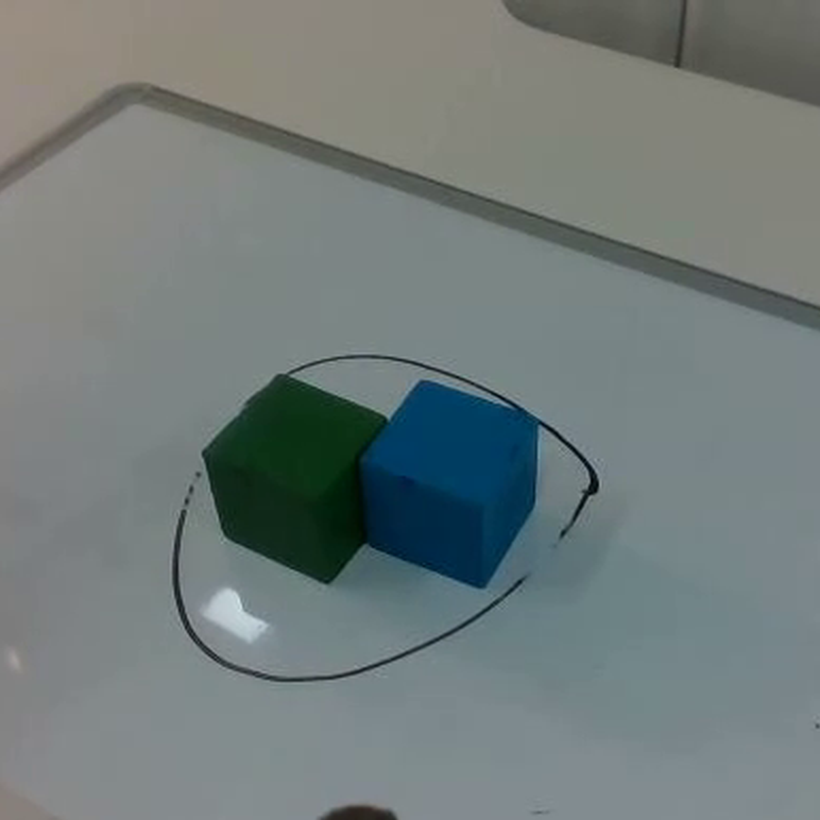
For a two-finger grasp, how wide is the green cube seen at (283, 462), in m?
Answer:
about 0.057 meters
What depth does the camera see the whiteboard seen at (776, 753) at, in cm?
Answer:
about 44.0 centimeters
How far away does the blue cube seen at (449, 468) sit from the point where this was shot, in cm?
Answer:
about 45.8 centimeters
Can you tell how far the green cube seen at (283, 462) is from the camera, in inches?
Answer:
about 18.1 inches
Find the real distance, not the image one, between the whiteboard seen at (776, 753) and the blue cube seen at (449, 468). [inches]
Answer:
about 5.9 inches
